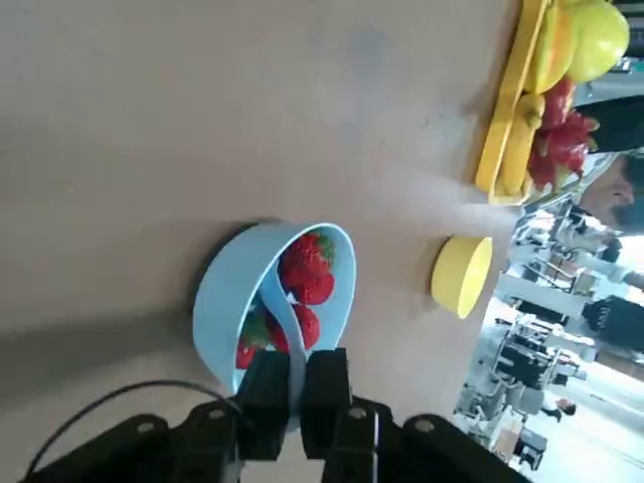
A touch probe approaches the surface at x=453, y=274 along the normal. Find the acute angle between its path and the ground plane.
approx. 15°
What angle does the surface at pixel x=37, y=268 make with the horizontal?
approx. 0°
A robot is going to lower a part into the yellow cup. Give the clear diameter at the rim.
approx. 110 mm
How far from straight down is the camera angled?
approx. 55°
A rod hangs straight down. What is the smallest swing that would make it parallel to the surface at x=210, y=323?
approx. 6°
